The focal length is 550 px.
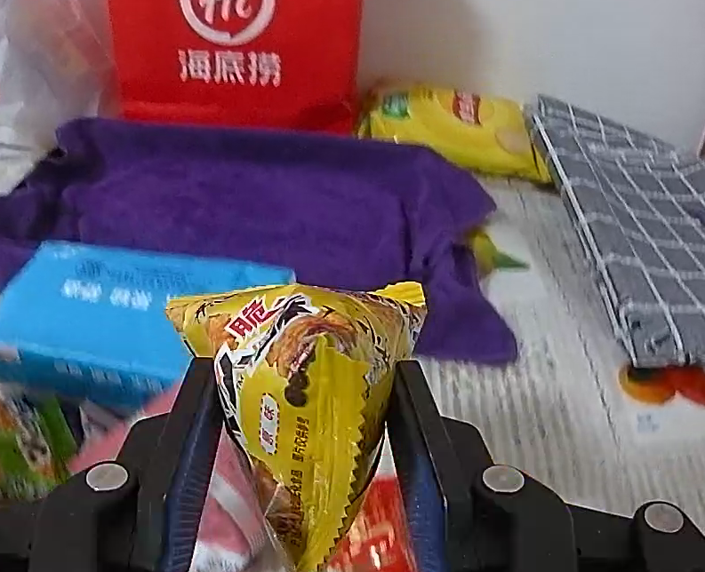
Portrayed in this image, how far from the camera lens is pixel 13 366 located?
23.2 cm

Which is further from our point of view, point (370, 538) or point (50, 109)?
point (50, 109)

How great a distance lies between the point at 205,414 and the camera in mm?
99

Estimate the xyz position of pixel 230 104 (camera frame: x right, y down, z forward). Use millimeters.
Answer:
(-108, -162, 462)

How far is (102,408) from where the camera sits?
24.3cm

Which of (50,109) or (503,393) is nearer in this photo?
(503,393)

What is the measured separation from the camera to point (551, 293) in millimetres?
371

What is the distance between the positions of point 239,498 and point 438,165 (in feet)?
1.056

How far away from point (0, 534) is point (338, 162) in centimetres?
42.6

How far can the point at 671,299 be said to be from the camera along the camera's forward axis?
0.334m

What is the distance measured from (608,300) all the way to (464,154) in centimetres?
19.9

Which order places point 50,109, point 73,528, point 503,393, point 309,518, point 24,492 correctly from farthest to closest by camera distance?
1. point 50,109
2. point 503,393
3. point 24,492
4. point 309,518
5. point 73,528

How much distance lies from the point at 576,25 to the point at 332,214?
1.139 ft

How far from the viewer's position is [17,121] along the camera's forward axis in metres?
0.440

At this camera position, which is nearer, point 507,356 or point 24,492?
point 24,492

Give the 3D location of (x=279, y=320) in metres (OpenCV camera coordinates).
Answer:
(-0.013, 0.006, 0.101)

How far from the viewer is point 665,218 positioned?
43.5 cm

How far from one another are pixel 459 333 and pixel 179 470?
0.251 m

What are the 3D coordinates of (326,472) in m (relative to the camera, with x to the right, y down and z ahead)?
(-0.004, 0.033, 0.091)

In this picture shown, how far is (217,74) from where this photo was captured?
446 millimetres

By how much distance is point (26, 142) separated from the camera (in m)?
0.463

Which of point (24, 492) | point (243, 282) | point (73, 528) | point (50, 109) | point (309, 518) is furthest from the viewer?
point (50, 109)

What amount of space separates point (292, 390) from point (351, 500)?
24mm
